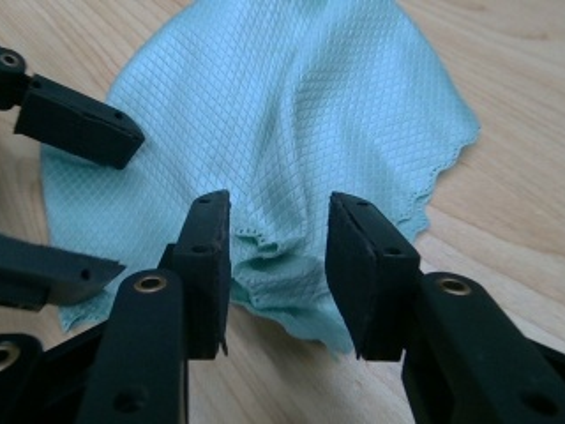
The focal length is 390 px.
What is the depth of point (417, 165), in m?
0.14
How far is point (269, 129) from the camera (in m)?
0.14
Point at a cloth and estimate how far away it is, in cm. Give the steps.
Position in the image: (299, 106)
Opposite edges: (43, 176), (436, 176)
Size in the image = 436 - 43 = 393 px
Physical size ≈ 14.9 cm
Distance from the camera = focal length * physical size / size in the image = 390 * 14.9 / 393 = 14.8 cm
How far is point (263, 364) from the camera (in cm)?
11.4
